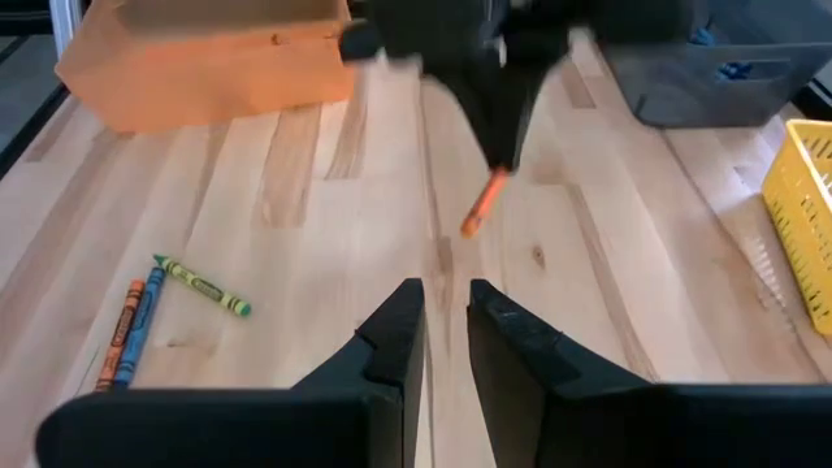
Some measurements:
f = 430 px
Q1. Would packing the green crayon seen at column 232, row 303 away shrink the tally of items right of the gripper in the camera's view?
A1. no

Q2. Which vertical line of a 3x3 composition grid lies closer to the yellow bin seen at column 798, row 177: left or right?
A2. right

